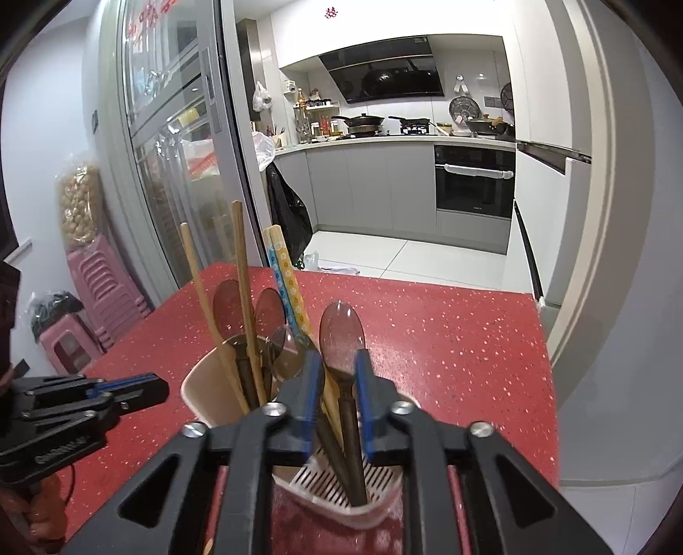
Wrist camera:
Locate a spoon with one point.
(342, 338)
